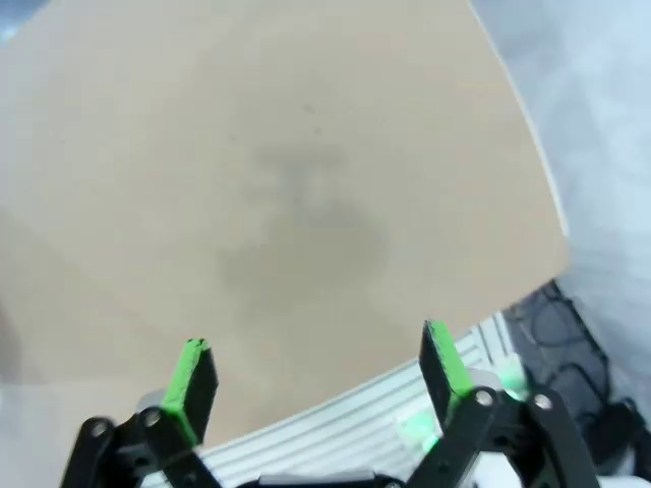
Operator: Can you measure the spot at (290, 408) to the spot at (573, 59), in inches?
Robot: 45.8 inches
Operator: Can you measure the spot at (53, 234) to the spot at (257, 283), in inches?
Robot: 9.7 inches
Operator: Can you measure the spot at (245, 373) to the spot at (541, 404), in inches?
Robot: 13.2 inches
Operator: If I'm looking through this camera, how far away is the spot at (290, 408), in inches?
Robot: 15.6 inches
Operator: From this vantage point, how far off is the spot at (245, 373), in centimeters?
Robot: 38.4 centimeters
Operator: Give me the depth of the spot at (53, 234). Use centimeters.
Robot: 33.7 centimeters
